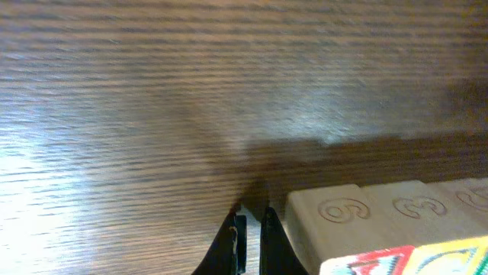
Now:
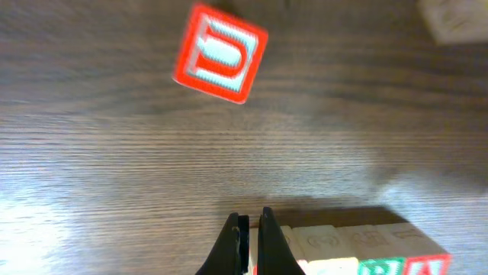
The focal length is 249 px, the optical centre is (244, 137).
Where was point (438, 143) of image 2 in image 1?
out of view
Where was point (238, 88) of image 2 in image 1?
out of view
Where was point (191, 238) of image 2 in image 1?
[201, 212]
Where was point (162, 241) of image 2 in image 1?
[153, 218]
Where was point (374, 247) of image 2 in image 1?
out of view
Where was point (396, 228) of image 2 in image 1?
out of view
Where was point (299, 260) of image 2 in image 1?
[401, 245]
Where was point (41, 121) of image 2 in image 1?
out of view
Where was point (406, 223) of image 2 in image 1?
out of view
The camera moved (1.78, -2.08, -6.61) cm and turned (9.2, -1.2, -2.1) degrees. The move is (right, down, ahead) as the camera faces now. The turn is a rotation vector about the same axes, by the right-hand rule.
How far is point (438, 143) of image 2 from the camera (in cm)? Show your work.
Match in image 1: out of view, so can't triangulate
Depth ≈ 15.9 cm
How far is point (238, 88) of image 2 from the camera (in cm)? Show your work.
Match in image 1: out of view, so can't triangulate
Depth ≈ 10.1 cm
